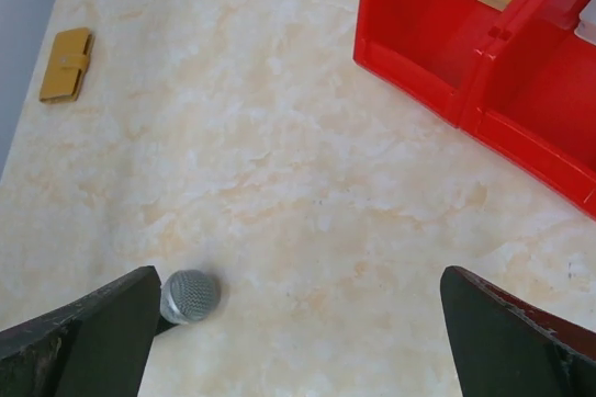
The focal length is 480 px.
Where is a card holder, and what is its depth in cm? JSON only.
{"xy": [66, 64], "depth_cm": 66.2}
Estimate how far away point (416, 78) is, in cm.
37.9
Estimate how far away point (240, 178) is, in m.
0.489
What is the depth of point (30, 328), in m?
0.093
